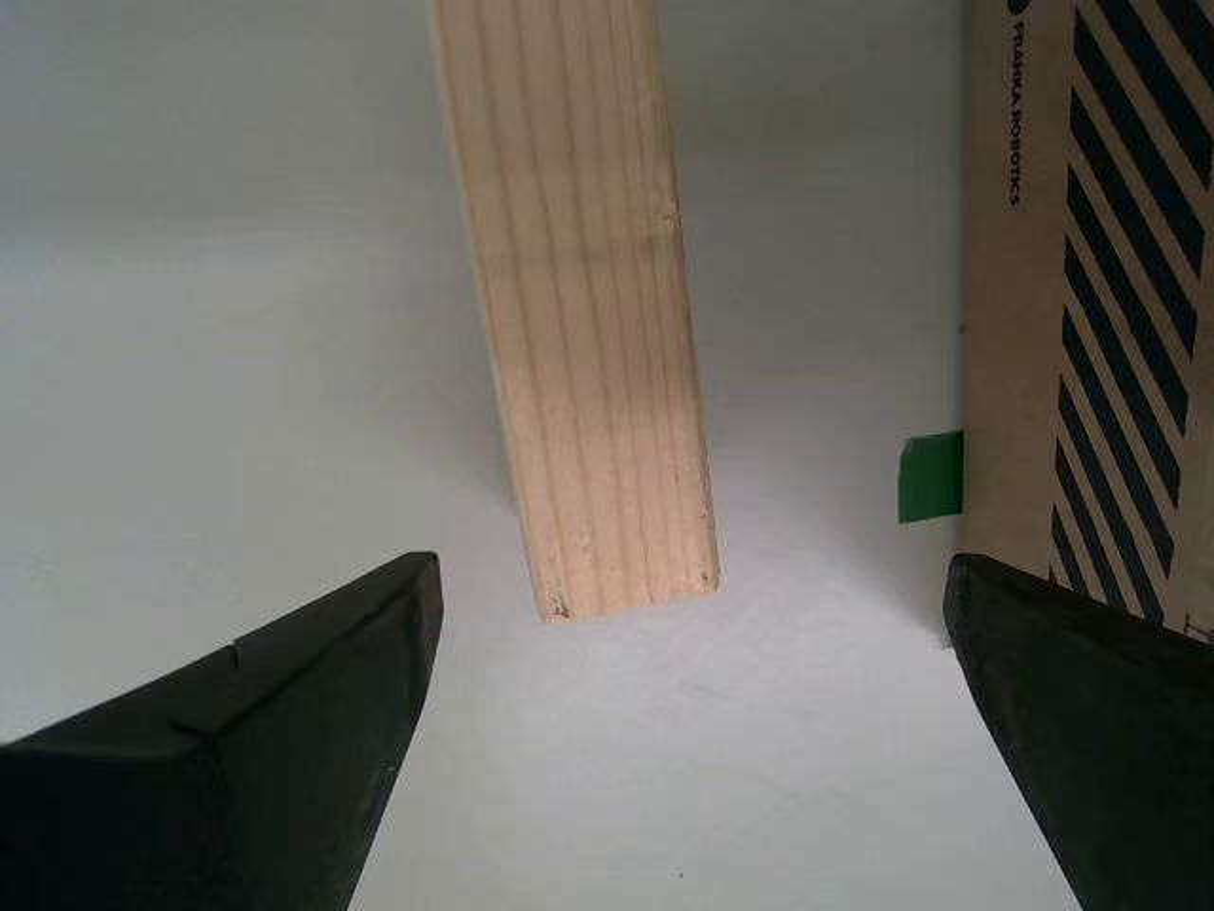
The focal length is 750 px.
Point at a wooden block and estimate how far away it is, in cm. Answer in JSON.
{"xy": [554, 86], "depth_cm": 12.0}
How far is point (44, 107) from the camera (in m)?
0.16
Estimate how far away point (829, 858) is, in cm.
24.9
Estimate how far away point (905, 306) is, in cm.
20.3
